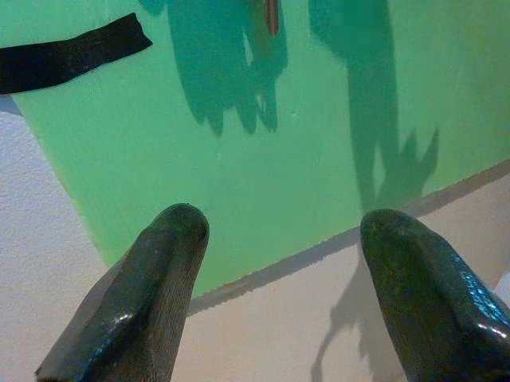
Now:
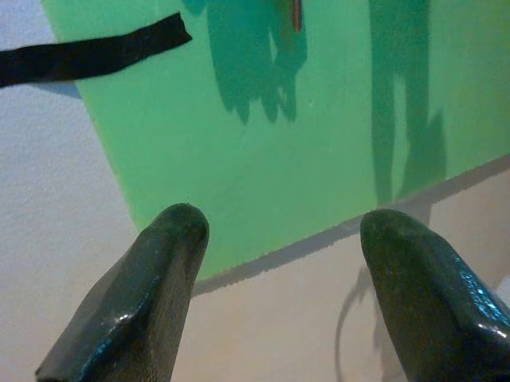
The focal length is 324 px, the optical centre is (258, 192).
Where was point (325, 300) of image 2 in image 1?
[316, 315]
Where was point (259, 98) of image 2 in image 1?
[234, 107]
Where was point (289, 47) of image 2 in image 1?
[266, 50]
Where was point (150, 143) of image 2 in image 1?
[109, 162]
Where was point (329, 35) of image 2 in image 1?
[312, 36]
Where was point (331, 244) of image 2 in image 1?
[321, 259]
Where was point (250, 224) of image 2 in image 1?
[230, 244]
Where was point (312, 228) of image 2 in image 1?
[300, 245]
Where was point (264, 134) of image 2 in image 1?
[241, 148]
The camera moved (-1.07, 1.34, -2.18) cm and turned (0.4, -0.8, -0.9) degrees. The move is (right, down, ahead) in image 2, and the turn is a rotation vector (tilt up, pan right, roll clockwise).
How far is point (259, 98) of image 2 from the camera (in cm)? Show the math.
In image 1: (234, 107)
Lens distortion: small
Without the rotation = (234, 107) rotated by (-0.4, 0.8, 0.9) degrees = (240, 109)
Parallax in x = 240 - 259 = -19 px
Pixels from centre = 240 - 258 = -18 px
Depth = (focal length * move right - pixels from centre * move ahead) / parallax = (324 * (-1.07) - (-18) * (-2.18)) / (-19) = (-346.68 - 39.24) / (-19) = -385.92 / (-19) = 20.3 cm
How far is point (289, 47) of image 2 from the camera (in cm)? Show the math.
In image 1: (266, 50)
Lens distortion: small
Without the rotation = (266, 50) rotated by (-0.4, 0.8, 0.9) degrees = (273, 53)
Parallax in x = 273 - 289 = -16 px
Pixels from centre = 273 - 258 = 15 px
Depth = (focal length * move right - pixels from centre * move ahead) / parallax = (324 * (-1.07) - 15 * (-2.18)) / (-16) = (-346.68 - (-32.7)) / (-16) = -313.98 / (-16) = 19.6 cm
